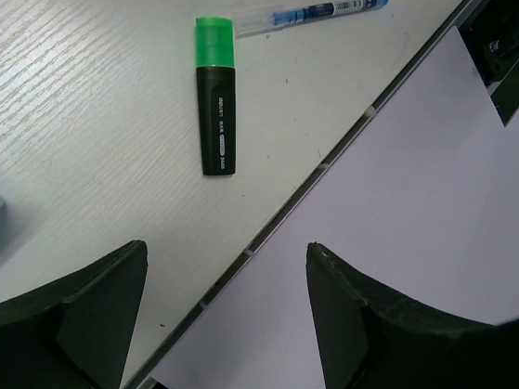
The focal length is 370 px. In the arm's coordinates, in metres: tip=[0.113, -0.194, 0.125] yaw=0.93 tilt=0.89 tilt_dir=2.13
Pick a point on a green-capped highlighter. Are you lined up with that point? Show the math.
Green-capped highlighter: at (214, 47)
Spot straight below the gripper: (164, 220)
Error right in the image: about 0.031 m
Error up in the image: about 0.116 m
Image right, in the arm's axes = (cos(yaw), sin(yaw)) = (cos(0.93), sin(0.93)) = (0.598, 0.802)
Image up, in the arm's axes = (-sin(yaw), cos(yaw)) = (-0.802, 0.598)
Move = error right * image right + error up * image up = 0.031 * (0.598, 0.802) + 0.116 * (-0.802, 0.598) = (-0.074, 0.094) m
Target = tip + move = (0.113, -0.194) + (-0.074, 0.094) = (0.039, -0.100) m
Length of the move = sqrt((-0.074)^2 + 0.094^2) = 0.120 m
Lined up (within 0.02 m)? 0.120 >= 0.02, so no
